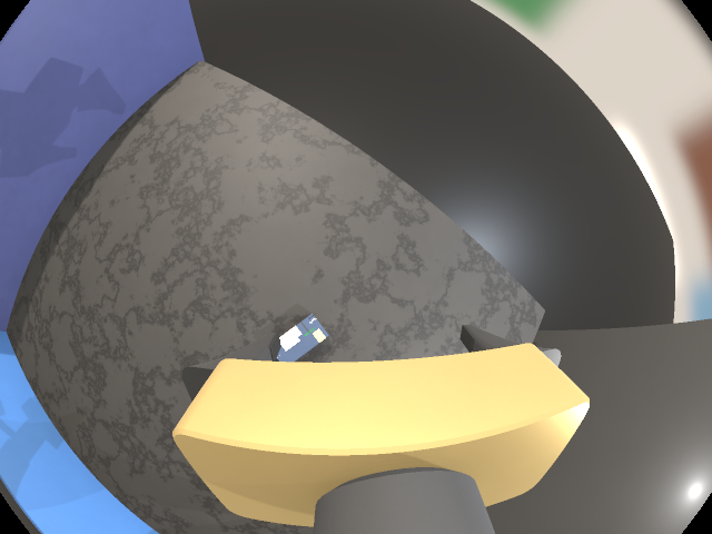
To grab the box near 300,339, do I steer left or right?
left
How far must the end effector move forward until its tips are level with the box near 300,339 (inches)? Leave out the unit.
7.8
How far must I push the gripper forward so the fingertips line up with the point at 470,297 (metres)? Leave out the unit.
0.287
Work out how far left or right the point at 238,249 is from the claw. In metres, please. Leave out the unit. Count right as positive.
-0.192
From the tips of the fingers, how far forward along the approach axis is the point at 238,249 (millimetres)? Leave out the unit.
263
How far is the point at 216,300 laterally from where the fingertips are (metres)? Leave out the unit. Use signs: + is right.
-0.224
